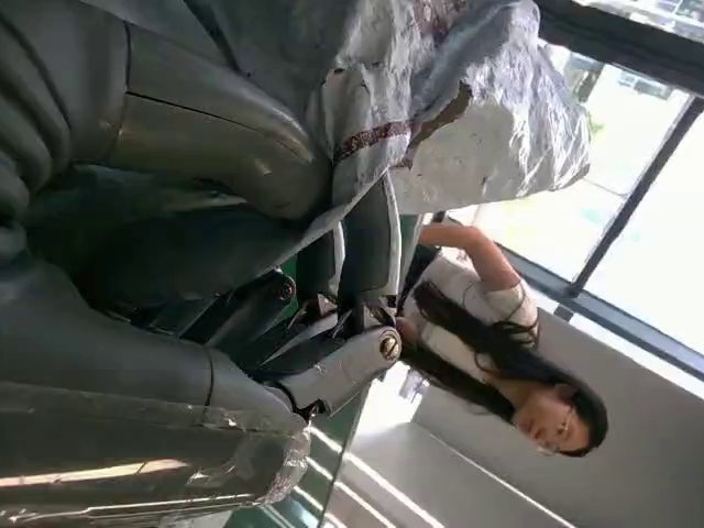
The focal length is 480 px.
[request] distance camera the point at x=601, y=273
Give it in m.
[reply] 2.67 metres
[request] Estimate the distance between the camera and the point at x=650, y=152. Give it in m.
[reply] 2.29 metres
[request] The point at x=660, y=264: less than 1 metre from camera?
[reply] no
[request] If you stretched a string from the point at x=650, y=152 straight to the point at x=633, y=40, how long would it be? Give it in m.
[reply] 0.53 metres
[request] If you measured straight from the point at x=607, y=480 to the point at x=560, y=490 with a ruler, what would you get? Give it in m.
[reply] 0.23 metres
